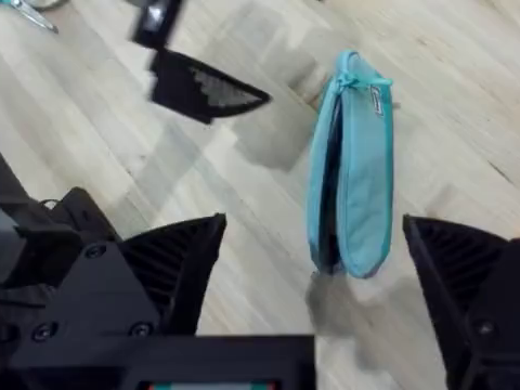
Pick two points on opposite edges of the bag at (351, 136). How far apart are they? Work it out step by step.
True span ≈ 21.8 cm
Edges: (347, 271), (354, 52)
Span in the image = sqrt((354 - 347)^2 + (271 - 52)^2) = 219 px
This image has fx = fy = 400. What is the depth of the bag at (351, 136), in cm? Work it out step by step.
Depth = focal length * true span / span in the image = 400 * 21.8 / 219 = 39.8 cm
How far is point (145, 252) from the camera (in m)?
0.15
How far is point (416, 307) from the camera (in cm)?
41.5
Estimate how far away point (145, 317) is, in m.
0.11
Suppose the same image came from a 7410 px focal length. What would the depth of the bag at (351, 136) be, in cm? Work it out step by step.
Depth = focal length * true span / span in the image = 7410 * 21.8 / 219 = 737.6 cm
